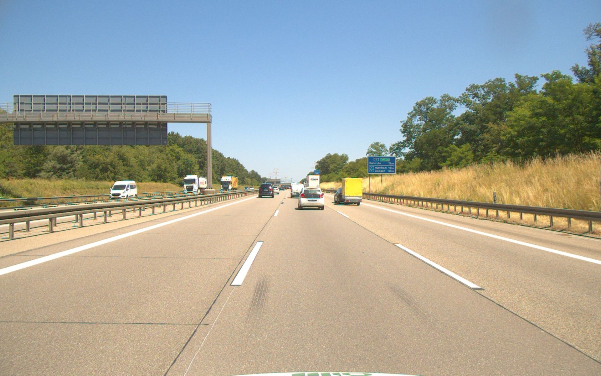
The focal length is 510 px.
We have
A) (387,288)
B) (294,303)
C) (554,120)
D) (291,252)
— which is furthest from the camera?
(554,120)

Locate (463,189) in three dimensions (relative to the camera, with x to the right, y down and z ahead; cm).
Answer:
(1127, 28, 3607)

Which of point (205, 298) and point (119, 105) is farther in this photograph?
point (119, 105)

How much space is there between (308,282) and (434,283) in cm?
198

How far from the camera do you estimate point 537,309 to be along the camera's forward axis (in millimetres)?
6241

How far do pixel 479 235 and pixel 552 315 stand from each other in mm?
10565

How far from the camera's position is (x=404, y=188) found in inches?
2154

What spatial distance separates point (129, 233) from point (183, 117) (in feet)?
111

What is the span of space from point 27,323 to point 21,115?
49.8m

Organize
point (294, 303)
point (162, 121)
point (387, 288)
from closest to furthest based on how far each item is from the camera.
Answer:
point (294, 303), point (387, 288), point (162, 121)

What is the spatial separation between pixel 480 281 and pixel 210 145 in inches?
1638

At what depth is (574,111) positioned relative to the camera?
3989 centimetres

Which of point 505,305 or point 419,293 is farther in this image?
point 419,293

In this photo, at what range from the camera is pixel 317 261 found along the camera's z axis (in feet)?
33.1

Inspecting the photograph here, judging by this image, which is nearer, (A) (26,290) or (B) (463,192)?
(A) (26,290)

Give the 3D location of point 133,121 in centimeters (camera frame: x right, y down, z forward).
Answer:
(-1627, -570, 4794)

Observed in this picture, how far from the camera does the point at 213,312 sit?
19.4ft

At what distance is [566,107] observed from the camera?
1540 inches

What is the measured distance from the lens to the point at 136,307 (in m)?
6.10

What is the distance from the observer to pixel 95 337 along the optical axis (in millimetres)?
4890

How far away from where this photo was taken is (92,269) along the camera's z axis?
8.68 m

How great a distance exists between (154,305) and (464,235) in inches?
478

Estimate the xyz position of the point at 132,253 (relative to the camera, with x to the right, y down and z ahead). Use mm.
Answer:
(-3640, 1388, 10663)
